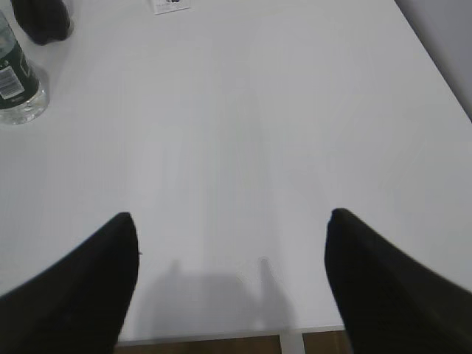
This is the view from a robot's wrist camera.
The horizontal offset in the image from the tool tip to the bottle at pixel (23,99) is 19.4 cm to the left.
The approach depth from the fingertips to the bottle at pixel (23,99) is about 24.5 cm.
